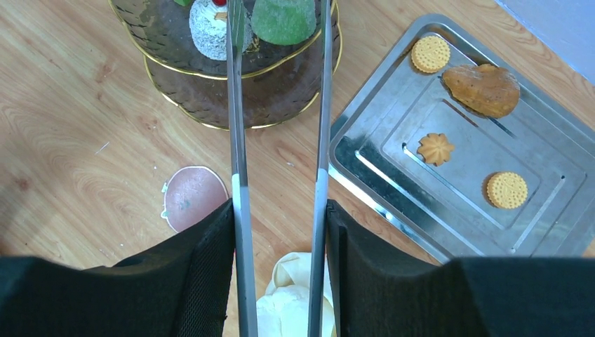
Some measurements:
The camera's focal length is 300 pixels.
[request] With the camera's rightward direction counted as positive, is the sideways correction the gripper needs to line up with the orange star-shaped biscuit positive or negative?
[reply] positive
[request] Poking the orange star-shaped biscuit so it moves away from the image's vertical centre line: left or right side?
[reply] left
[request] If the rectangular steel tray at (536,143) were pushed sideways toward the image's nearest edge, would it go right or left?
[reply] right
